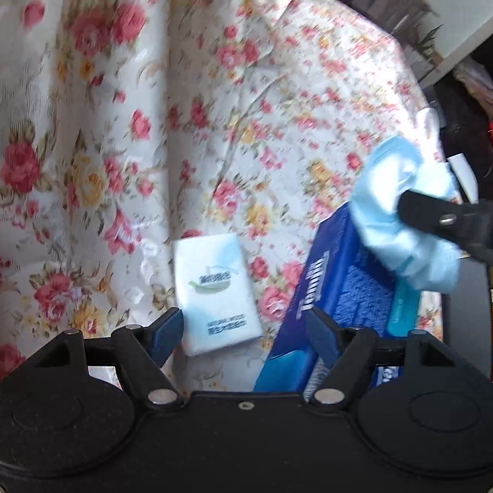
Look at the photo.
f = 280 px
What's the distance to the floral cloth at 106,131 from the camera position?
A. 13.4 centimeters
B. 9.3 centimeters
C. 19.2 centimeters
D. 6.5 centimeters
A
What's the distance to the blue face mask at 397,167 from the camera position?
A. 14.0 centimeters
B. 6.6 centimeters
A
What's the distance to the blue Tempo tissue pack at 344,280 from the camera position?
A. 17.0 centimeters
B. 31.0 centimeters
A
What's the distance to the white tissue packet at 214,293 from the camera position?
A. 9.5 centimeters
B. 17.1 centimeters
B
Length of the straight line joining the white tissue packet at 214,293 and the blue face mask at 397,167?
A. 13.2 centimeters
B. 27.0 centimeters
A
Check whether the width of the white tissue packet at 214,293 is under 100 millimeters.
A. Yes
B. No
A
